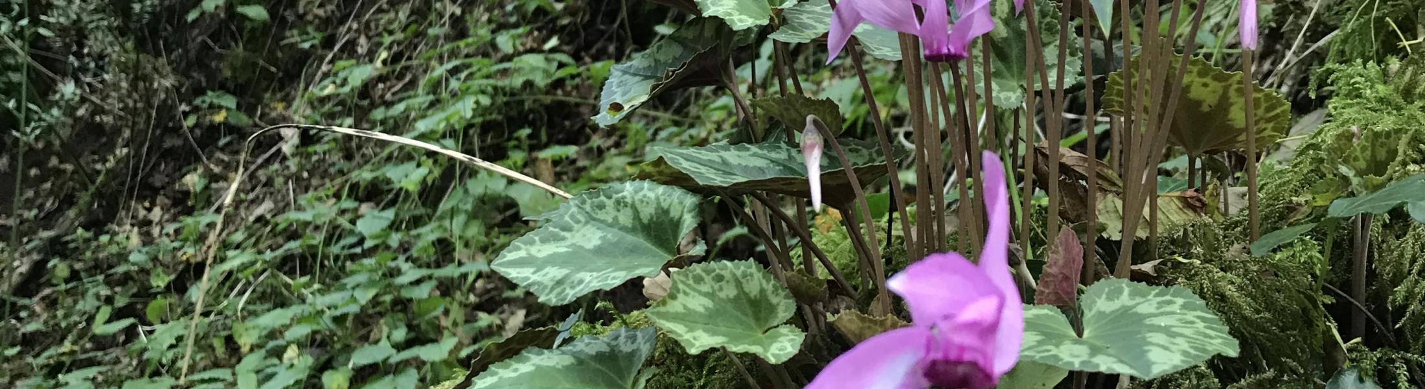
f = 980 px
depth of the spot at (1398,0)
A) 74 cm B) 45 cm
B

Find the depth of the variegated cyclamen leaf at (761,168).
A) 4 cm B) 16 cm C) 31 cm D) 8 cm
C

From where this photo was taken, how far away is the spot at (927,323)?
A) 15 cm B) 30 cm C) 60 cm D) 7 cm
A

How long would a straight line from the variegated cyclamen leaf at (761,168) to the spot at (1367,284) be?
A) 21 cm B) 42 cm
A

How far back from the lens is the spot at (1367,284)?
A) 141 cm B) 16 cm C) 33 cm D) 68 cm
C

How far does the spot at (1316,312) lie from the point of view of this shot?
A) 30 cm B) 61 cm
A

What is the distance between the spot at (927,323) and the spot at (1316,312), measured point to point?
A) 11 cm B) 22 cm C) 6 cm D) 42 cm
B

